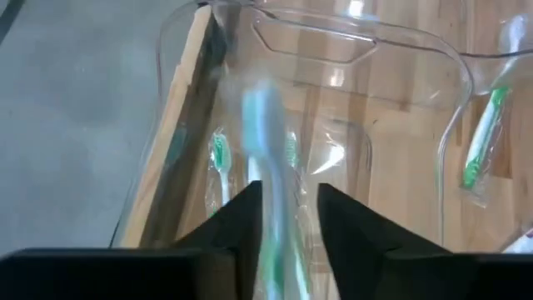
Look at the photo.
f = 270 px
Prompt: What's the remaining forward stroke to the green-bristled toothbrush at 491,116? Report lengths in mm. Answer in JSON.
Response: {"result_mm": 139}

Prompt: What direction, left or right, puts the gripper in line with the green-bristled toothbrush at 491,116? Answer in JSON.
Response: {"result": "right"}

